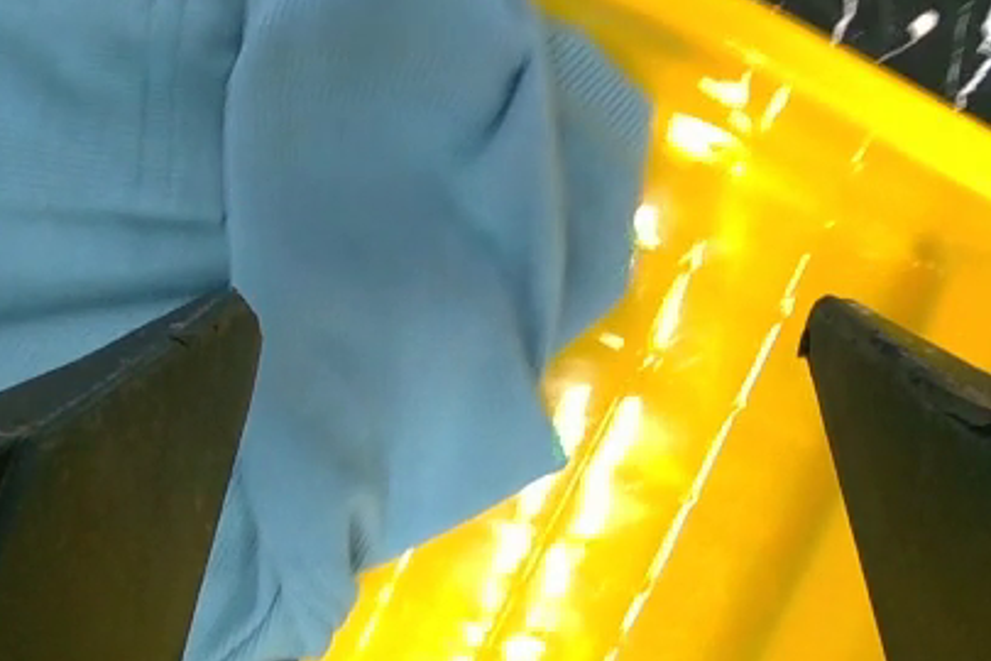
Along where the gripper points, the separation between its tips and the cloth at (118, 52) is 50 mm.
The glossy yellow bin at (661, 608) sits 123 mm from the gripper's fingertips.
Compared with the jaws, the cloth at (118, 52) is off to the left.
